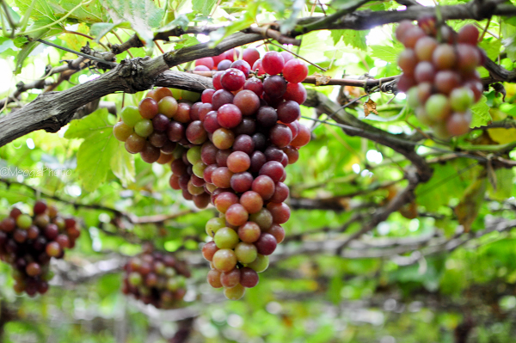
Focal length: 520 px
Operator: whether the green leaf at (94, 148) is farther from the viewer than the dense grape bunch at (230, 155)
Reply YES or NO.
Robot: YES
Operator: What's the depth to pixel (131, 22)? Measure in centimeters. Answer in a sentence.
Robot: Looking through the camera, pixel (131, 22) is about 39.3 centimeters away.
Operator: Which is nearer to us in this shot, pixel (131, 22) or pixel (31, 73)? Answer in a sentence.
Robot: Out of pixel (131, 22) and pixel (31, 73), closest to the camera is pixel (131, 22).
Operator: How far from the camera would you say pixel (272, 94) is? Measure in centimeters. Answer in a sentence.
Robot: Pixel (272, 94) lies at roughly 40.2 centimeters from the camera.
